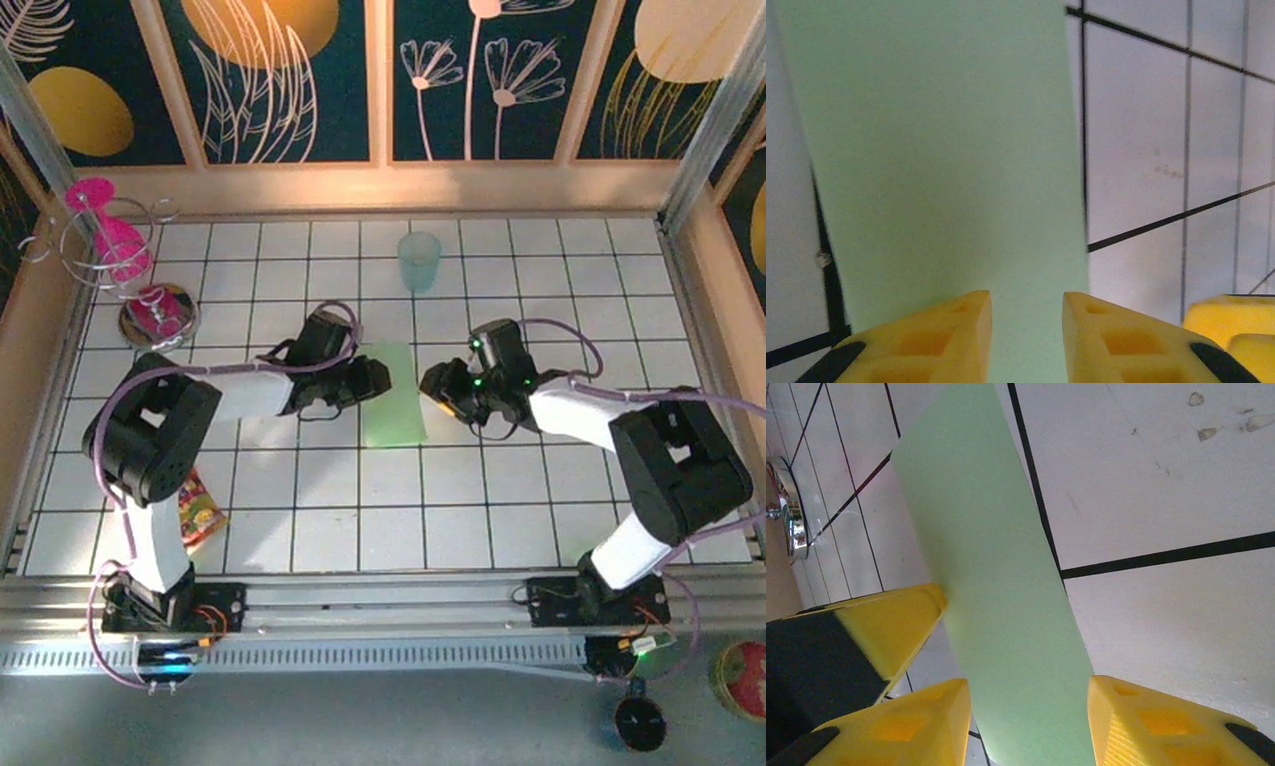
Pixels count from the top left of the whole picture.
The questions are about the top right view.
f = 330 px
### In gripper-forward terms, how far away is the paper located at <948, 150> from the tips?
2.8cm in the pointing direction.

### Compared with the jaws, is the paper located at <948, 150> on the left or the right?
Left, I think.

